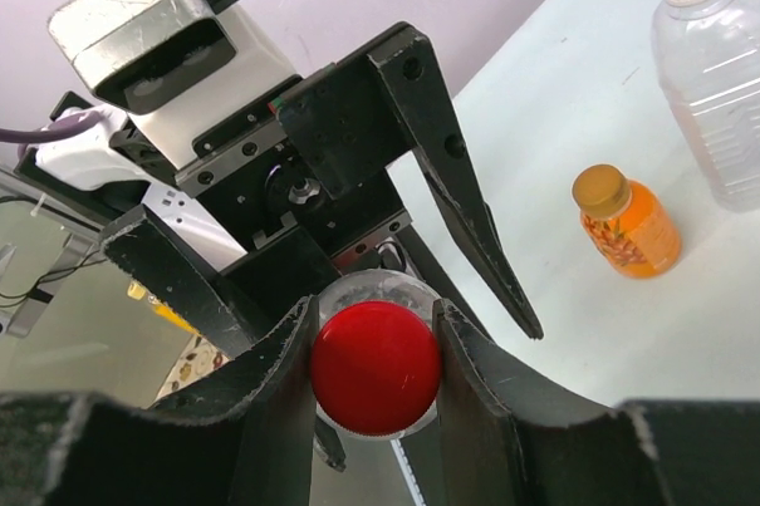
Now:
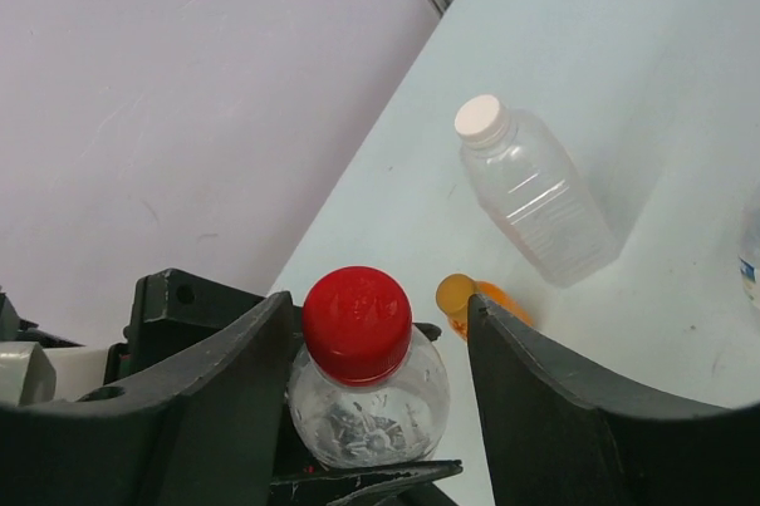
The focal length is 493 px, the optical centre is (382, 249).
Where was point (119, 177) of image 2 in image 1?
[281, 5]
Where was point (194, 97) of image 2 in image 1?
out of view
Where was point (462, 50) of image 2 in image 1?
out of view
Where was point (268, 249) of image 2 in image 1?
hidden
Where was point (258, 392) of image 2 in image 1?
on the gripper
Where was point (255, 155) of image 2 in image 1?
[418, 1]
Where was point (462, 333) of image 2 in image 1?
[593, 233]
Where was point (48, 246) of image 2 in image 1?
hidden
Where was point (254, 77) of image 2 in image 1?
out of view
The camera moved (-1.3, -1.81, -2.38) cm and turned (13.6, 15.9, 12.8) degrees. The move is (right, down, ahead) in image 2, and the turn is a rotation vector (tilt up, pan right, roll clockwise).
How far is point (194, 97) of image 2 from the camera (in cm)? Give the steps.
In image 1: out of view, so can't triangulate
Depth by eye ≈ 70.7 cm
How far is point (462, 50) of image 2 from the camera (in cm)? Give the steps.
In image 1: out of view, so can't triangulate
Depth by eye ≈ 79.4 cm
